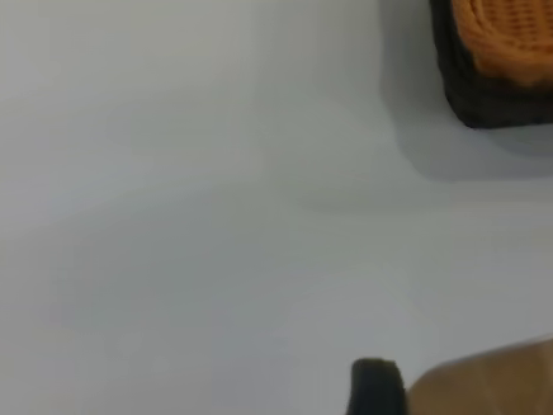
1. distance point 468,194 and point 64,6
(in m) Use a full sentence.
The distance separating point 468,194 and point 64,6 is roughly 0.327 m.
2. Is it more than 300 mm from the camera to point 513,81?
Yes.
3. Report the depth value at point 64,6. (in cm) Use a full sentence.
Point 64,6 has a depth from the camera of 59.1 cm.
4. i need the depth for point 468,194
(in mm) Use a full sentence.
From the viewpoint of this photo, point 468,194 is 534 mm away.
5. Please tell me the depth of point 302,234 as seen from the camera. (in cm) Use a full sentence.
From the viewpoint of this photo, point 302,234 is 52.2 cm away.
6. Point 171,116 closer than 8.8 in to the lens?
No.
